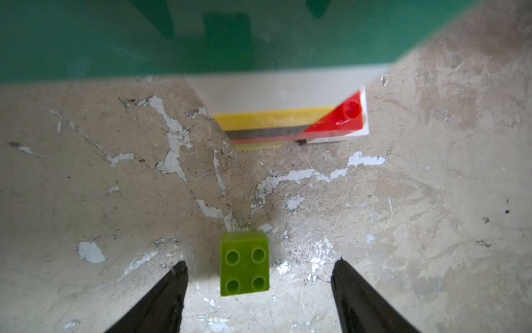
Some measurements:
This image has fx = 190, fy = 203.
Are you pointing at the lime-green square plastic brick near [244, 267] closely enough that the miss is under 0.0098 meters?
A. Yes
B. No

B. No

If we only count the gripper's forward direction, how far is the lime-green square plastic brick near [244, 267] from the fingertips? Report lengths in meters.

0.015 meters

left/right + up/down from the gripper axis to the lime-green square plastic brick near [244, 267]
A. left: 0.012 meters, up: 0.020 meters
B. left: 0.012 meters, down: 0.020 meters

B. left: 0.012 meters, down: 0.020 meters

